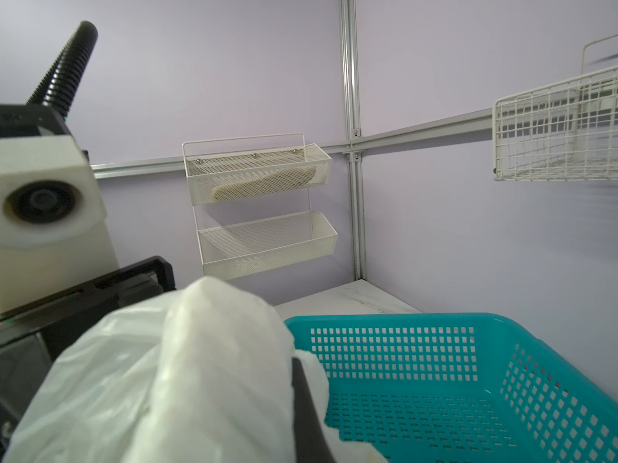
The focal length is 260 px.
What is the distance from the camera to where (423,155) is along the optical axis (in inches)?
23.72

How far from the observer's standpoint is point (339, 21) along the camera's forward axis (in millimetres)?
726

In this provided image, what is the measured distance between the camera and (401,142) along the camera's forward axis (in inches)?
24.58

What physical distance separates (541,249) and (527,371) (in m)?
0.18

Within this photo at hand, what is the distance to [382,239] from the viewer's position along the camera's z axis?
0.77 m

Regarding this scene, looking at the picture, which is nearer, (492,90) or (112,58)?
(492,90)

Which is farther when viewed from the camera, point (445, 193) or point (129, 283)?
point (445, 193)

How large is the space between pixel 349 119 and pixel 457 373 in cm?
62.6

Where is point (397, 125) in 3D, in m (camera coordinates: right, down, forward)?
(0.208, -0.241, 0.649)

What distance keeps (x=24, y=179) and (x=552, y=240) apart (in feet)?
1.89

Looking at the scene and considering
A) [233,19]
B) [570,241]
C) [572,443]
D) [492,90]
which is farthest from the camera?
[233,19]

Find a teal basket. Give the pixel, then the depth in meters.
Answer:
[476,381], 0.434 meters

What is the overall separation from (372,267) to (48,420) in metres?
0.82

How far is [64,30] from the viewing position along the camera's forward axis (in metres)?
0.47

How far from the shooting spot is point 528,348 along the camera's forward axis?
1.240 ft

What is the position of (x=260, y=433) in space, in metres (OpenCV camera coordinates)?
(-0.012, 0.045, 0.062)

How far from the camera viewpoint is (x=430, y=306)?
2.161 feet

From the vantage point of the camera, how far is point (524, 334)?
388mm
